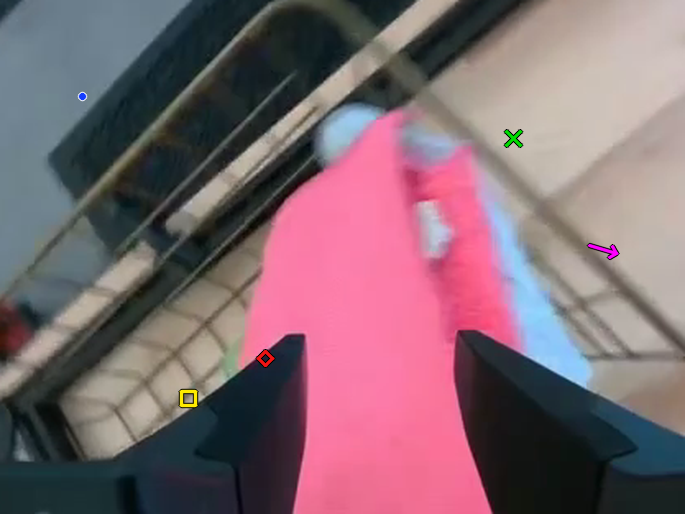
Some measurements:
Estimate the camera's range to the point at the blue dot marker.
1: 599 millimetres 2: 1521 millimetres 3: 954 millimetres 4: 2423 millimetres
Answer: 2
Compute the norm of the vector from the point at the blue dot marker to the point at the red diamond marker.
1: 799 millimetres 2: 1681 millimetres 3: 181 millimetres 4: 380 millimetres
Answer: 2
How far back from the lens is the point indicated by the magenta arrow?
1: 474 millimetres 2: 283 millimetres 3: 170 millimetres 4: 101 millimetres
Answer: 2
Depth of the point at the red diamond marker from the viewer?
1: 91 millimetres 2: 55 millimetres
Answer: 1
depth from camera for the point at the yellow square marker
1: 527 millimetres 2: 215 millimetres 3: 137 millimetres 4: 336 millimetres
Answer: 4
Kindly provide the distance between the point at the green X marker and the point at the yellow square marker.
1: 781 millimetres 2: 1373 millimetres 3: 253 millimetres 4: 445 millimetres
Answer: 3
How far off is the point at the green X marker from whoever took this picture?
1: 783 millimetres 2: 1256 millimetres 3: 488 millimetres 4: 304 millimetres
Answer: 4
